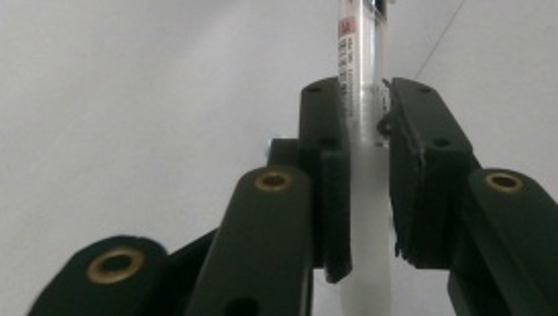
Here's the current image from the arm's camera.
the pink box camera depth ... Not visible
farther-by the point at (53, 158) vs the point at (310, 145) ... 11.2 centimetres
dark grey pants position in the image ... No dark grey pants in view
pen visible ... Yep
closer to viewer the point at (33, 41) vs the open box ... Open box not visible
the point at (269, 113) z distance from camera ... 19.2 centimetres
